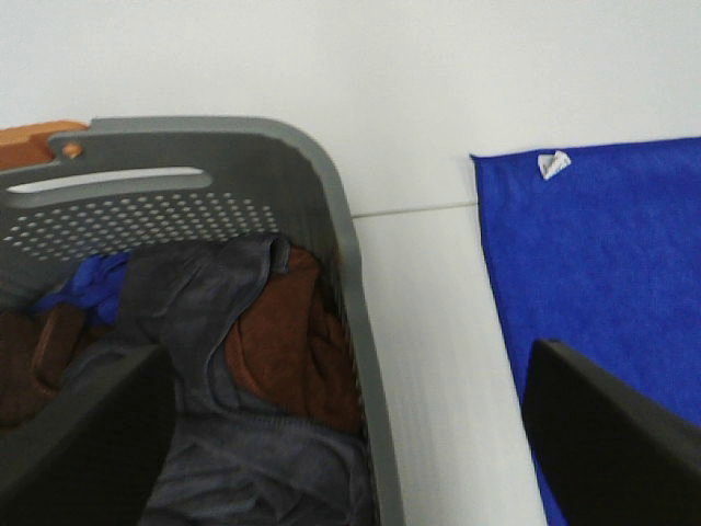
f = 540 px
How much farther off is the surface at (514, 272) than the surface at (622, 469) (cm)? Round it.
35

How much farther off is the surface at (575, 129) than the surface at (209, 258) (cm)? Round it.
7

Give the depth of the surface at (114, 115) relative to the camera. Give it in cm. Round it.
47

